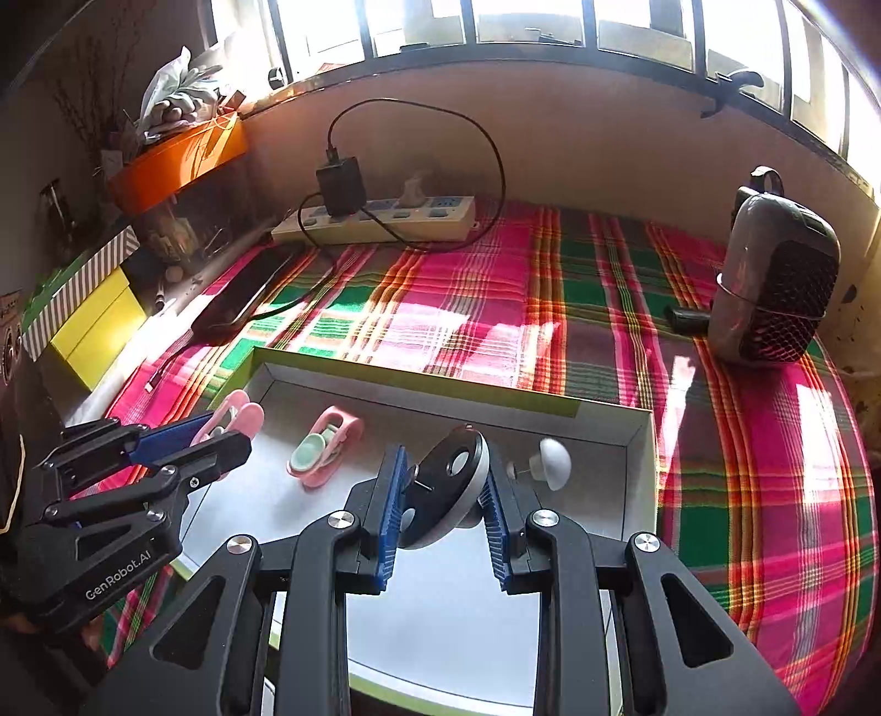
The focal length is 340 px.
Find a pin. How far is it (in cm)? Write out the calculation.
Position in the image: (550, 462)
Opposite edges: (535, 480), (547, 437)
Apparent size = sqrt((547 - 535)^2 + (480 - 437)^2) = 45 px
Physical size ≈ 2.0 cm
Depth = focal length * physical size / apparent size = 340 * 2.0 / 45 = 15.1 cm
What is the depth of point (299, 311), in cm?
28.4
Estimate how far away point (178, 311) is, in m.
0.345
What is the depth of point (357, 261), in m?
0.331
